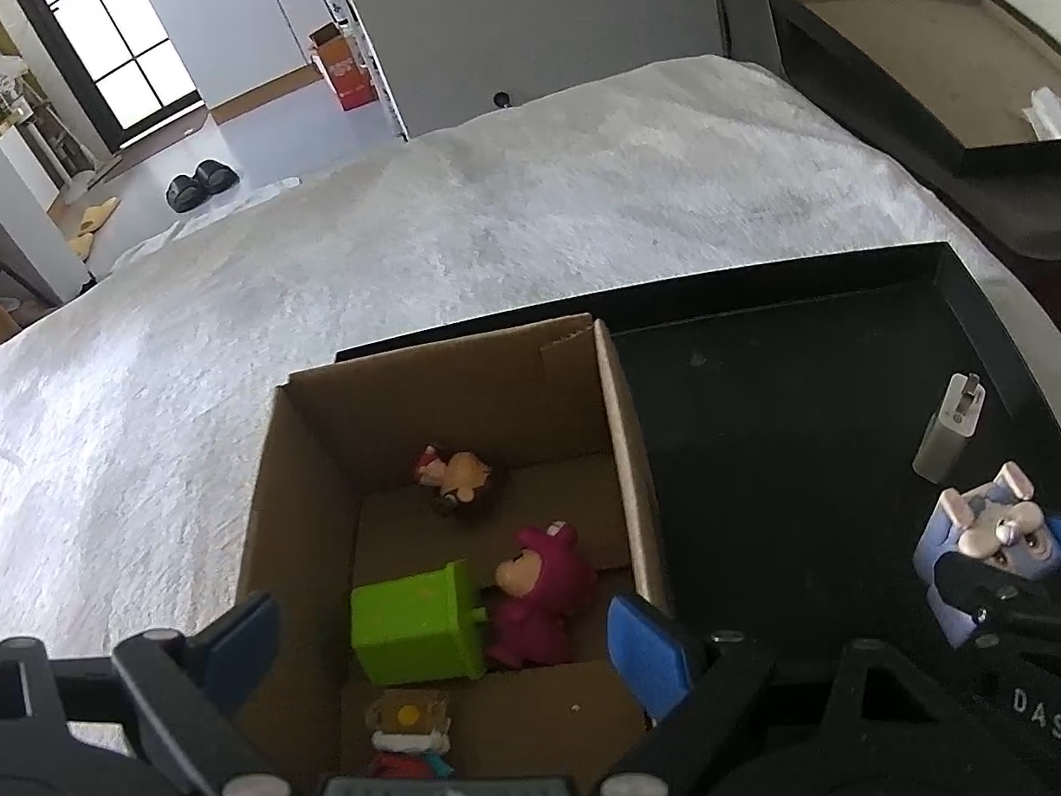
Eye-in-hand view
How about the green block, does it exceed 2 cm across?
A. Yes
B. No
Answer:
A.
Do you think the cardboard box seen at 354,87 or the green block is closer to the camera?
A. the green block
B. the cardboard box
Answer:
A.
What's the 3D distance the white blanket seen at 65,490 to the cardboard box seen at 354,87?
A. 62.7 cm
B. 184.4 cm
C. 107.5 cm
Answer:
B.
